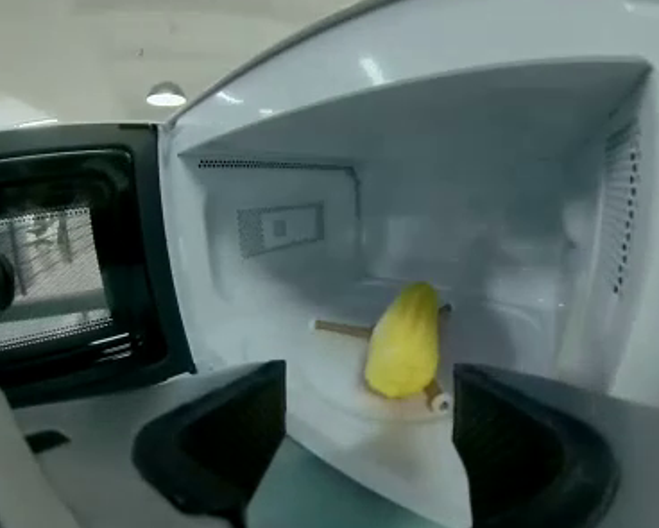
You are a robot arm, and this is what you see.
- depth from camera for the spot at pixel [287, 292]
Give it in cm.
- Approximately 34 cm.
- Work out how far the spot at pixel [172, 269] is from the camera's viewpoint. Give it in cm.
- Roughly 24 cm from the viewpoint.
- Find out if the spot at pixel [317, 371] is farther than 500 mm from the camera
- no
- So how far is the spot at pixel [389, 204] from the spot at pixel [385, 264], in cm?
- approx 9 cm
